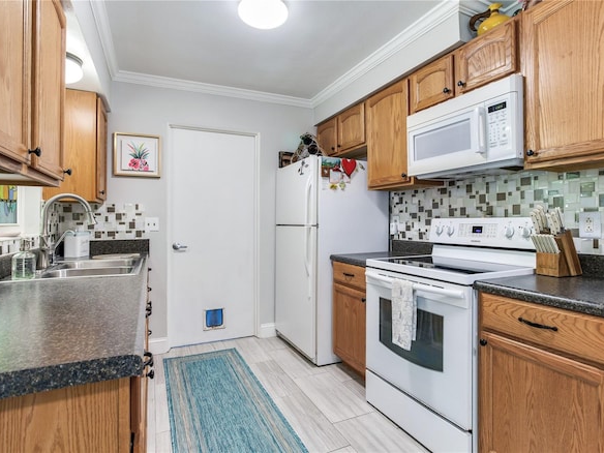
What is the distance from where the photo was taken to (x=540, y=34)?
64.3 inches

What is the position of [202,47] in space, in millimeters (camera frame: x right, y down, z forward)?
(-713, -1280, 2498)

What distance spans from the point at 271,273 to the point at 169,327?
1.04 metres

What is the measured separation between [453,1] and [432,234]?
140 centimetres

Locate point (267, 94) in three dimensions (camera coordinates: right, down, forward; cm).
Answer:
(-34, -128, 341)

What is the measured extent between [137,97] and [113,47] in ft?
1.79

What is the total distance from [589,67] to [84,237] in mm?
3138

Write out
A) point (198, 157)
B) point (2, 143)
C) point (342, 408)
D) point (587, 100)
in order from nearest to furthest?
point (2, 143)
point (587, 100)
point (342, 408)
point (198, 157)

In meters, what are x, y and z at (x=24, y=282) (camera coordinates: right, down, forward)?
(-1.21, 0.25, 1.52)

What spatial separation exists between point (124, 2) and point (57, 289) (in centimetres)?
164

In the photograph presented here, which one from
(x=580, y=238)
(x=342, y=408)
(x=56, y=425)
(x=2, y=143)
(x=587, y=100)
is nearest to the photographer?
(x=56, y=425)

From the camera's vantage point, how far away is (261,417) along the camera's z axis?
6.73ft

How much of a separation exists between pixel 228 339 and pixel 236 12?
2.69 m

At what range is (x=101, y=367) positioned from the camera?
0.67 meters

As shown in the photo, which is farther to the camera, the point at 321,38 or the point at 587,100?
the point at 321,38

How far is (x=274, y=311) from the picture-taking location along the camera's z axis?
3487mm

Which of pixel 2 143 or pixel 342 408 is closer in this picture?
pixel 2 143

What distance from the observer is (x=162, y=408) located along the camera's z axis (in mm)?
2150

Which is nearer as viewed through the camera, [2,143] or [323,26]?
[2,143]

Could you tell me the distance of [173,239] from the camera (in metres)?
3.14

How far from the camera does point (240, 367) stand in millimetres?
2729

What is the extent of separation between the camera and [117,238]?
2911mm

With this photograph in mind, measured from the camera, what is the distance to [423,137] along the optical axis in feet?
7.24
